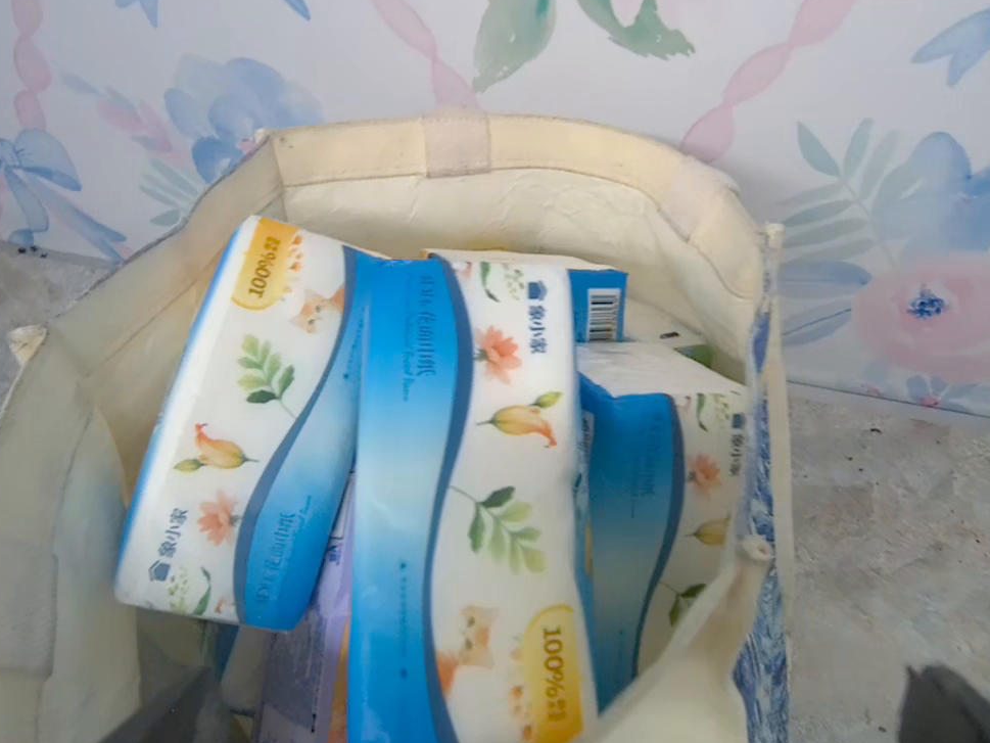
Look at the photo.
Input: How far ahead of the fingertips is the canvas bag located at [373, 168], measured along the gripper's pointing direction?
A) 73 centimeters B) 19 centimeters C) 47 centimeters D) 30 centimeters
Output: D
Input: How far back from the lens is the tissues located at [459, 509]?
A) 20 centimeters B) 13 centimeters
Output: A
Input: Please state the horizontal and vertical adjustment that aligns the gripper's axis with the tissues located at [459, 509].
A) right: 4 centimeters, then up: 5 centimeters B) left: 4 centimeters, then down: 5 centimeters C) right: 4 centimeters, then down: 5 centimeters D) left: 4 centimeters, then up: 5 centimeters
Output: B
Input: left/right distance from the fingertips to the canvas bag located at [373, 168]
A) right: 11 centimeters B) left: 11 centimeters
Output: B
